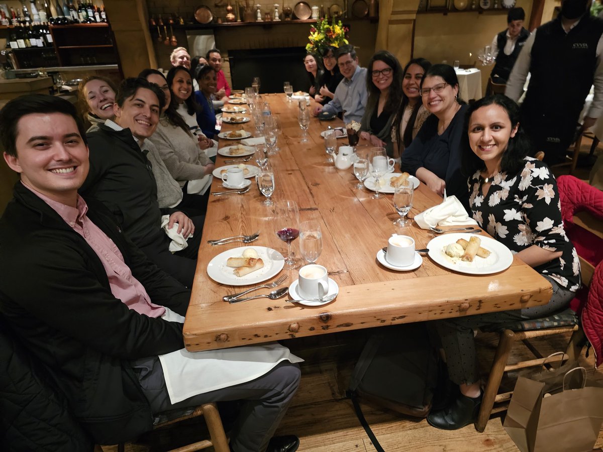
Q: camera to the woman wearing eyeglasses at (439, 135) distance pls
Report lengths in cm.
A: about 213.6 centimeters
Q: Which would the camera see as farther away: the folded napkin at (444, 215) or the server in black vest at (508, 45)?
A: the server in black vest
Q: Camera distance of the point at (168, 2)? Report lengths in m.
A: about 5.935 meters
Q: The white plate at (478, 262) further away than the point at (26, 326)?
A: yep
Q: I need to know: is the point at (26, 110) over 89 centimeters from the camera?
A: yep
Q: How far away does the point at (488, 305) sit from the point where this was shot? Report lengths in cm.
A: about 121.8 centimeters
